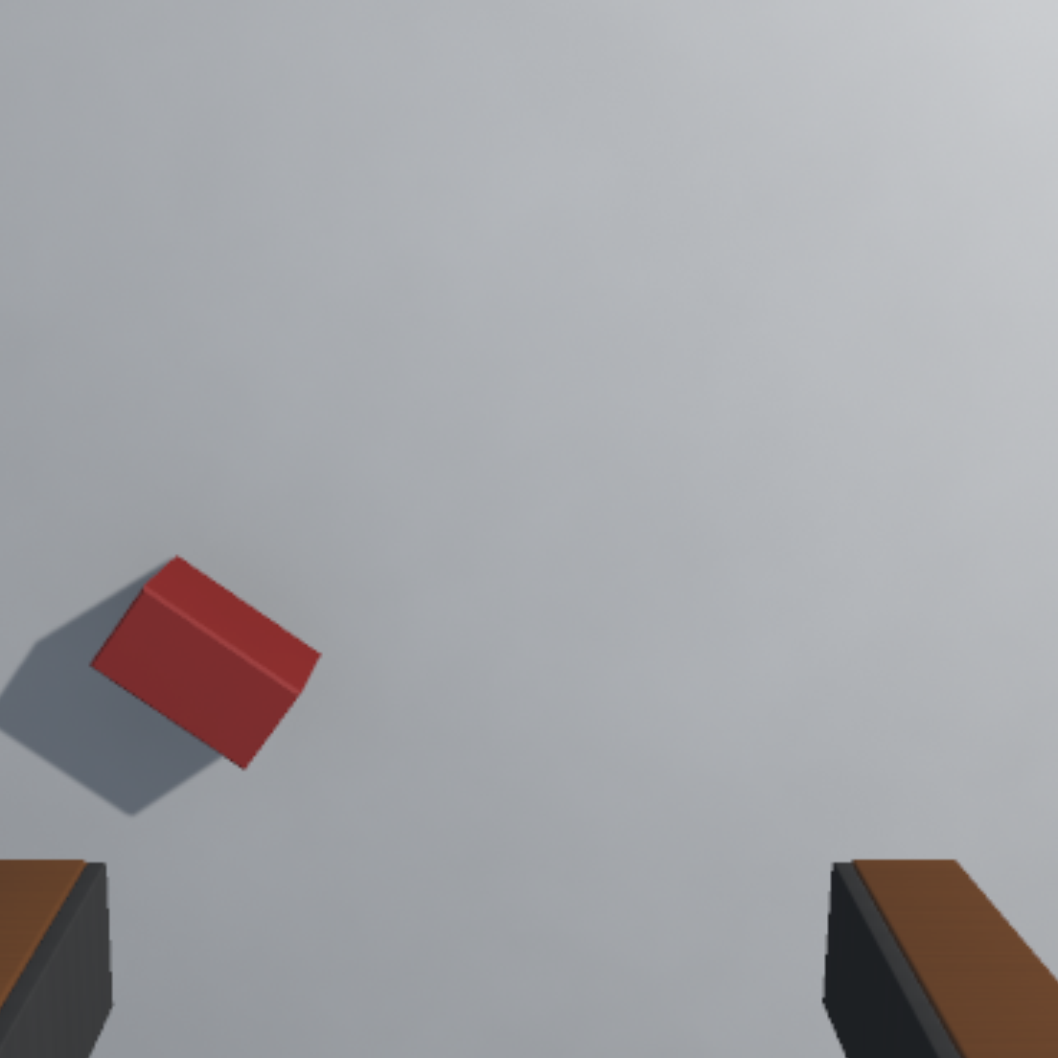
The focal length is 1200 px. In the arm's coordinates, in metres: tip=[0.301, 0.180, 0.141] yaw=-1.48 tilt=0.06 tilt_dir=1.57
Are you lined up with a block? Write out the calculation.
Block: pixel (208, 662)
Spot straight below the gripper: (527, 432)
Gap right in the picture ≈ -0.079 m
Gap up in the picture ≈ -0.056 m
Picture right, in the arm's axes = (cos(yaw), sin(yaw)) = (cos(-1.48), sin(-1.48)) = (0.091, -0.996)
Picture up, in the arm's axes = (-sin(yaw), cos(yaw)) = (0.996, 0.091)
Move = gap right · picture right + gap up · picture up = -0.079 · (0.091, -0.996) + (-0.056) · (0.996, 0.091) = (-0.063, 0.074) m
Target = tip + move = (0.301, 0.180) + (-0.063, 0.074) = (0.238, 0.254) m
Length of the move = √((-0.063)² + 0.074²) = 0.097 m
Lined up (within 0.02 m)? 0.097 ≥ 0.02, so no
